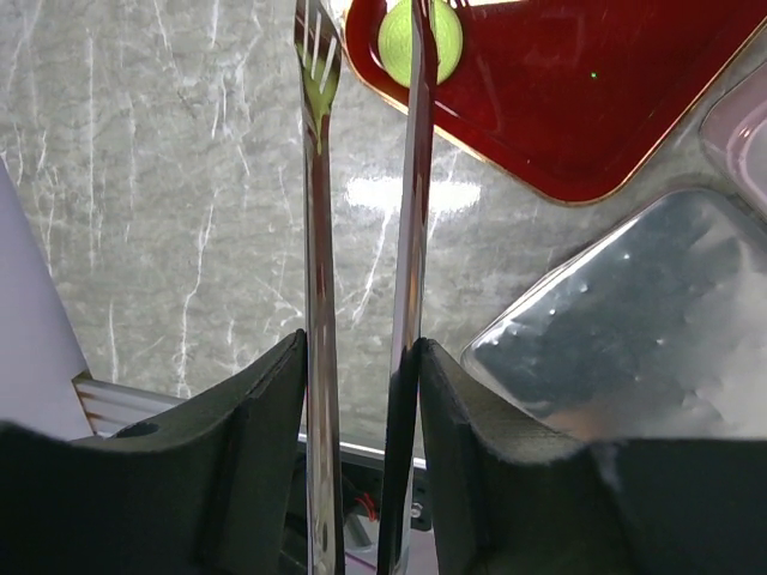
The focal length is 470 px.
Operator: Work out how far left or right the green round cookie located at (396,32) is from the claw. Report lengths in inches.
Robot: right by 0.4 in
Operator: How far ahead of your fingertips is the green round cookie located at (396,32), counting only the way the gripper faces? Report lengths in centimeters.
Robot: 17.5 cm
